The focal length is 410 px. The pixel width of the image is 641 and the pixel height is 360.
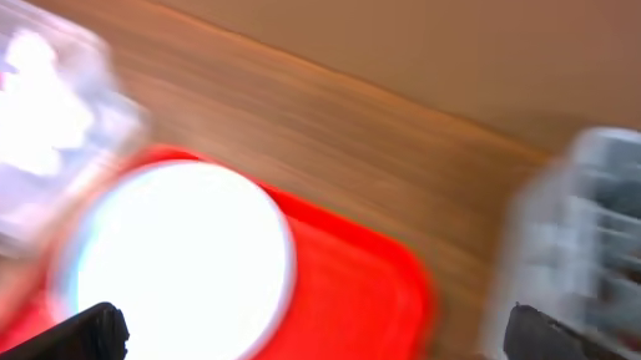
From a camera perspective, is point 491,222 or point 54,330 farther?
point 491,222

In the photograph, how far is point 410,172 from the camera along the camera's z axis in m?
0.392

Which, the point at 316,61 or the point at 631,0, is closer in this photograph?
the point at 631,0

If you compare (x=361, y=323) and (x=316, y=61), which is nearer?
(x=361, y=323)

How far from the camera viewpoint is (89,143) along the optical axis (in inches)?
15.24

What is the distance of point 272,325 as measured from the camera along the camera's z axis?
1.044ft

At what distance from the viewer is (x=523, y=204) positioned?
0.347m

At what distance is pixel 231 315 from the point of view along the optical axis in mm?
318

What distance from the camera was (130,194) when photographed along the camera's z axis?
0.361 metres

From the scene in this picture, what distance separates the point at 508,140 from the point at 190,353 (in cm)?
35.0

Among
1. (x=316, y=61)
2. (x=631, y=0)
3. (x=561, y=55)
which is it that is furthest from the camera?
(x=316, y=61)

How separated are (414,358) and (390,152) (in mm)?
188

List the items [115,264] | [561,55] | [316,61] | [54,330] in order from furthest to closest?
[316,61] > [115,264] > [561,55] > [54,330]

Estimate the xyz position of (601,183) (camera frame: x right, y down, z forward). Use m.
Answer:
(0.228, 0.003, 0.328)

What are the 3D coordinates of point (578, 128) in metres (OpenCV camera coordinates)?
(0.228, -0.045, 0.359)

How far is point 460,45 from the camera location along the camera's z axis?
348 millimetres

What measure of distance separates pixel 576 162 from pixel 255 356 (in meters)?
0.273

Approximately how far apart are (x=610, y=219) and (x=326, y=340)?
26.1 cm

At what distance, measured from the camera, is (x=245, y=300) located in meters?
0.323

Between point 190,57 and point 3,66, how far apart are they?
0.211 metres

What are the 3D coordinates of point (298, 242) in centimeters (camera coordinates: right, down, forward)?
(-1.9, 5.4, 35.4)

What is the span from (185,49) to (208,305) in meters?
0.305

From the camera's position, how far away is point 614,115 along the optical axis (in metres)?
0.331
